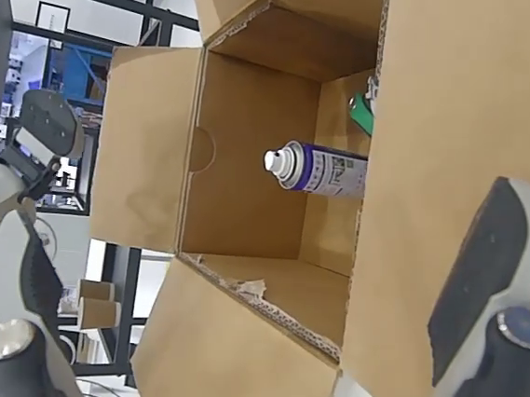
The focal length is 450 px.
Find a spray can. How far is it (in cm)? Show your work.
Pixel: (313, 169)
Opposite edges: (311, 192), (318, 146)
Size in the image = √((318 - 311)² + (192 - 146)²) = 47 px
True size ≈ 4.1 cm
Depth = focal length · true size / size in the image = 450 · 4.1 / 47 = 39.3 cm
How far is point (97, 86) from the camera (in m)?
3.14
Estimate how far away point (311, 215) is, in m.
0.54
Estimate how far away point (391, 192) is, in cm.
20.0
